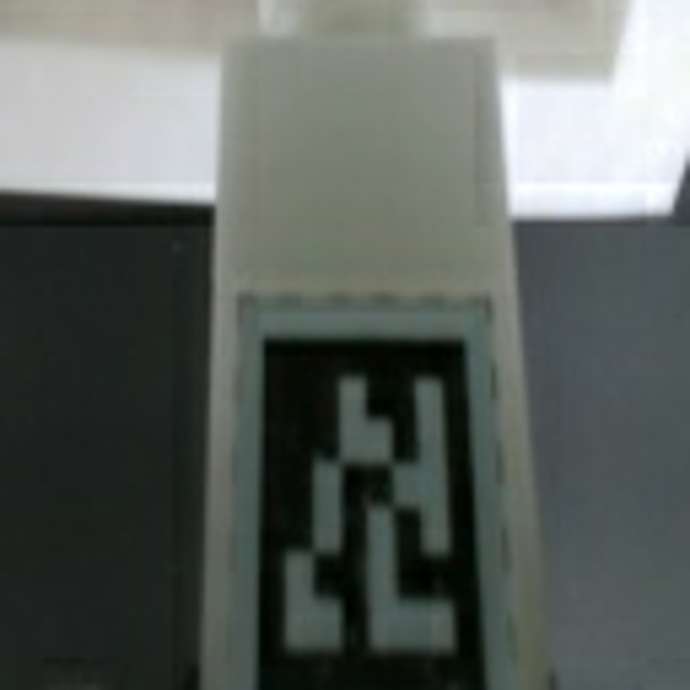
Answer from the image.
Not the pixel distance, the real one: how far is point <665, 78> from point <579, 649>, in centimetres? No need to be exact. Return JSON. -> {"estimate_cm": 16}
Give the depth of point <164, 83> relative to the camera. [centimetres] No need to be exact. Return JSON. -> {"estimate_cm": 16}
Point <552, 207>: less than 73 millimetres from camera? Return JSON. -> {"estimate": false}
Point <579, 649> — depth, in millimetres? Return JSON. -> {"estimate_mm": 301}
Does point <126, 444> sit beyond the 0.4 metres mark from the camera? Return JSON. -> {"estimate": false}
